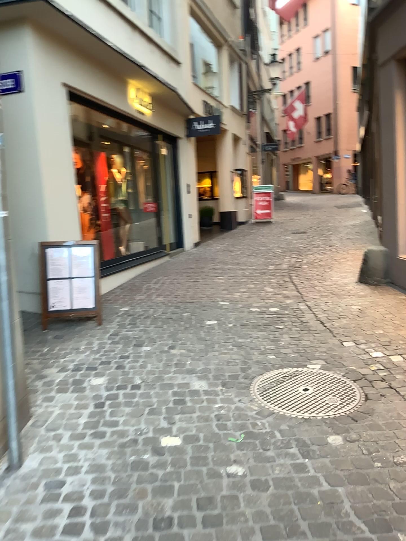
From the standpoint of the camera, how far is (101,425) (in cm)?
260

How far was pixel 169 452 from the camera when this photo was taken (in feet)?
7.64

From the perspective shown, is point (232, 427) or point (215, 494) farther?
point (232, 427)

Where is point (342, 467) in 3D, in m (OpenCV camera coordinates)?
(0.67, 0.97, 2.16)

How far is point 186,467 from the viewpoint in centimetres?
220

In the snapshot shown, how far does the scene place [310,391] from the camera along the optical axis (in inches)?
117

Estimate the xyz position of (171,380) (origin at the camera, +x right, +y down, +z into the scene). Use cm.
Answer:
(-22, 81, 317)

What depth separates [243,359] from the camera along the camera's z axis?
11.6 ft

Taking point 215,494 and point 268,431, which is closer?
point 215,494

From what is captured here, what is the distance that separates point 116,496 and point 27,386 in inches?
54.4

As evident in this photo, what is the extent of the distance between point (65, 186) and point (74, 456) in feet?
10.9

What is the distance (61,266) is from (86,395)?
176 cm

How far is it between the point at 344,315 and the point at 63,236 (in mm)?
3093

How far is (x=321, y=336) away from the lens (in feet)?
13.1

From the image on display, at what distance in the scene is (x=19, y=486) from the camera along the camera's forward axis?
83.4 inches

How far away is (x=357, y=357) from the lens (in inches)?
138

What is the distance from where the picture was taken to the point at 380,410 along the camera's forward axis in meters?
2.68

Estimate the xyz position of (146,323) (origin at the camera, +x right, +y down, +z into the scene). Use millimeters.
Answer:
(-552, 578, 4441)

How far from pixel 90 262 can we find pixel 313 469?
3.03m

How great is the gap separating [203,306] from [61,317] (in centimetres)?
148
